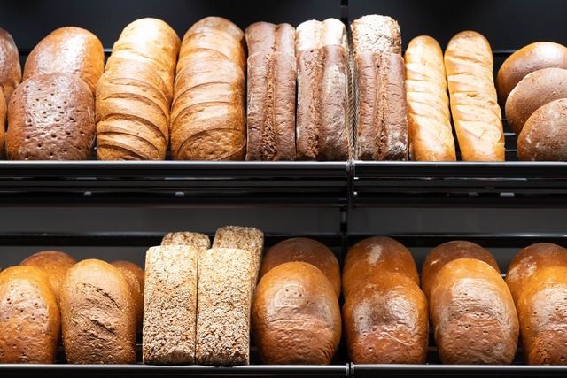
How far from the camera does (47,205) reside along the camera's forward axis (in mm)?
2266

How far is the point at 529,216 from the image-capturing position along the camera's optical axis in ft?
8.87

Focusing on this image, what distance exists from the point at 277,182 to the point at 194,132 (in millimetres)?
278

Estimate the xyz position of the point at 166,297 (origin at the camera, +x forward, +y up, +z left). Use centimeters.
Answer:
(200, -28, 31)

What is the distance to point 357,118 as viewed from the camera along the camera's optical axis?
2.15m

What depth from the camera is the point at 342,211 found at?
2.68 metres

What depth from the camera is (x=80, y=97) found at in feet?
7.35

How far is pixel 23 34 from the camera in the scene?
2.72 metres

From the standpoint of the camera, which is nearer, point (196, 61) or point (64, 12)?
point (196, 61)

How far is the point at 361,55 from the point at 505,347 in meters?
0.90

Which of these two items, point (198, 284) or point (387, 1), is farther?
point (387, 1)

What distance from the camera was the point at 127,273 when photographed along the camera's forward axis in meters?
2.26

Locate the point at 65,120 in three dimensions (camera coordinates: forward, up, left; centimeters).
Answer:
(219, 20, 63)

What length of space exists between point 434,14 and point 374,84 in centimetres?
68

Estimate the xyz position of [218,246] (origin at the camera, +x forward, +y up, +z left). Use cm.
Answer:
(230, -17, 20)

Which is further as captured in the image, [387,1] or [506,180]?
[387,1]

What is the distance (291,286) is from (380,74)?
0.65 metres

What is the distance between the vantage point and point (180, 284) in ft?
6.60

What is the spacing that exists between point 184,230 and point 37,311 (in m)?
0.78

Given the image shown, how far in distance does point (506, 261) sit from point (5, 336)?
1.67m

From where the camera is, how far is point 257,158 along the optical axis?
2.14 metres
